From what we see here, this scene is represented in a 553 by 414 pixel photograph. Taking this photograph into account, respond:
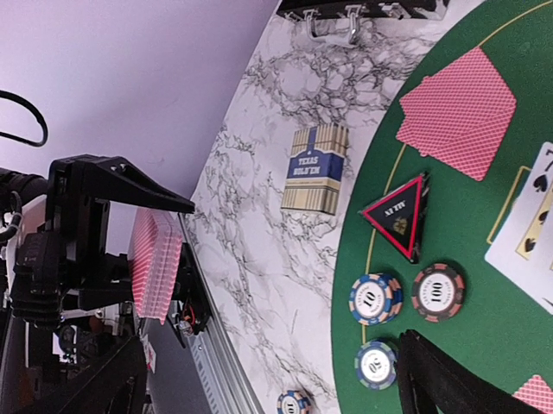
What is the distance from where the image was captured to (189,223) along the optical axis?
619mm

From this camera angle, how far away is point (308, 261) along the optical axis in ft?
0.98

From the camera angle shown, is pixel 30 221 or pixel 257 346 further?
pixel 257 346

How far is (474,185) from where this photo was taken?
17.1 cm

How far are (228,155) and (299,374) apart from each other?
0.38 m

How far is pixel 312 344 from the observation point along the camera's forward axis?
0.27 meters

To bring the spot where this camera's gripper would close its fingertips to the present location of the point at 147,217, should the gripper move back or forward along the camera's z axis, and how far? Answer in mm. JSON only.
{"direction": "forward", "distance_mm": 90}

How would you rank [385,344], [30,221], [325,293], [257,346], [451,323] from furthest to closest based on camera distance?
[257,346] > [325,293] > [385,344] > [451,323] > [30,221]

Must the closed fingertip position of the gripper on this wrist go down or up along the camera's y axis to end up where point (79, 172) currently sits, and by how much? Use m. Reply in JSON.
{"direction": "up", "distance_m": 0.072}

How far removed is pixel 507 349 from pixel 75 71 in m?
0.70

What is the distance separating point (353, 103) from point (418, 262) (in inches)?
6.87

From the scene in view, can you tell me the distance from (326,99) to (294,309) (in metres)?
0.24

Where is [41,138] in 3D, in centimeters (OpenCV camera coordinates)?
(-47.2, -13.8, 48.0)

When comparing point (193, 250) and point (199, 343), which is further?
point (193, 250)

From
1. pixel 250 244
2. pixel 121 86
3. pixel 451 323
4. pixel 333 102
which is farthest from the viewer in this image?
pixel 121 86

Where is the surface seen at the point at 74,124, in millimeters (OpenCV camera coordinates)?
(-395, -163, 501)

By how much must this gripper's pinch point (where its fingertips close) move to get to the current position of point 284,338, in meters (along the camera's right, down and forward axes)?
(0.016, 0.093, 0.207)

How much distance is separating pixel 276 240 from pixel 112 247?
1.764 feet

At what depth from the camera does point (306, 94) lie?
1.189 feet

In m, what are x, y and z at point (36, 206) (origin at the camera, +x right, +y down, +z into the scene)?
(-0.146, 0.001, 0.148)

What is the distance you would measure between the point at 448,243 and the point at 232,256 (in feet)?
1.03

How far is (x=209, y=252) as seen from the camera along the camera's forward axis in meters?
0.51

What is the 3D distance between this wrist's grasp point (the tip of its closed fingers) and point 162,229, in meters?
0.10

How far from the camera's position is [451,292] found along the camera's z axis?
164 millimetres

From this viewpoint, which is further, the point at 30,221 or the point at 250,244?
the point at 250,244

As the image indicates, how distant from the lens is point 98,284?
0.620 ft

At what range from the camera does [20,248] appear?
0.360 feet
